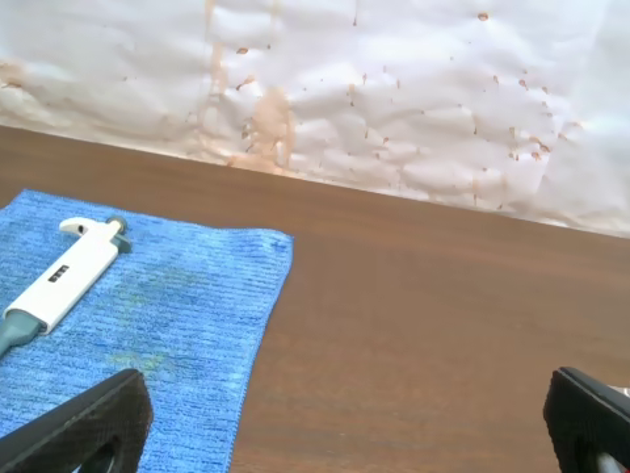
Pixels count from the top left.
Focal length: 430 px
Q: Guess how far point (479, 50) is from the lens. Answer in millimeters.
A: 520 mm
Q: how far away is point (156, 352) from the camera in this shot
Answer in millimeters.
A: 306 mm
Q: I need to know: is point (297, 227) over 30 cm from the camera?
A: Yes
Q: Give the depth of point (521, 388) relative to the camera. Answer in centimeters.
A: 32.6 cm
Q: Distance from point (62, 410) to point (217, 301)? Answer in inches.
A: 11.2 in
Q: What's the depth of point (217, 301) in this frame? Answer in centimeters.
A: 36.2 cm
